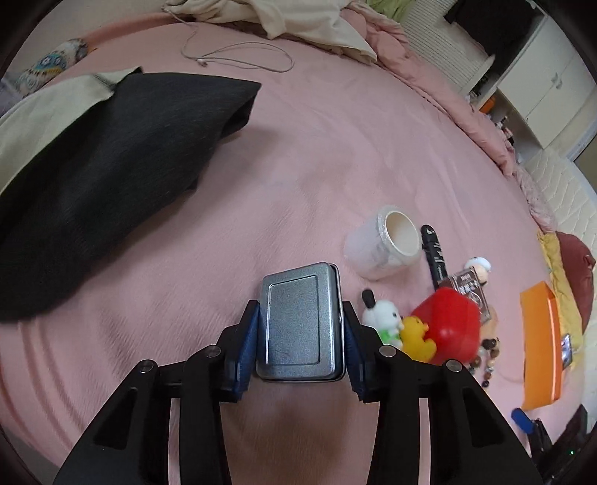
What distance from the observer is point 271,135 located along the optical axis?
0.201 m

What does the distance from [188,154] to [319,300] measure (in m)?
0.110

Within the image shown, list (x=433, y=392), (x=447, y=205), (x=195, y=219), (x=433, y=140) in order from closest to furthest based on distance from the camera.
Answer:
(x=433, y=392) → (x=195, y=219) → (x=447, y=205) → (x=433, y=140)

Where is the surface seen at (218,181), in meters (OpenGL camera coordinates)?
(-0.056, 0.050, -0.154)

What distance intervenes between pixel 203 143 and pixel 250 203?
0.173 ft

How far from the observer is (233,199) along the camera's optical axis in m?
0.152

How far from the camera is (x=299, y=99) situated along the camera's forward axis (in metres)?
0.265

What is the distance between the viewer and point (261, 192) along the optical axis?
0.164 meters

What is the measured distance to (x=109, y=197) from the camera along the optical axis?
0.286 ft

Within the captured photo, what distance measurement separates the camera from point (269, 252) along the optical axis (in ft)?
0.474

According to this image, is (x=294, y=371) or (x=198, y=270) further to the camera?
(x=198, y=270)

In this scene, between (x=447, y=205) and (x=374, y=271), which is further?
(x=447, y=205)

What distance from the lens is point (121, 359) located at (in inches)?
3.10

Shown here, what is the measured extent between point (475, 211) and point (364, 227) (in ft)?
1.138

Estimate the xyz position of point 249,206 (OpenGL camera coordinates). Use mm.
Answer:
(-33, 31, -154)

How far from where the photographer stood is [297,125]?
0.228 meters

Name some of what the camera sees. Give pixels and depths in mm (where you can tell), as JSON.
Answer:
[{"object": "orange box", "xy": [539, 338]}, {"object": "grey tin", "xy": [301, 323], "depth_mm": 99}]

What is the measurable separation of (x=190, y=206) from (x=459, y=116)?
1091 mm
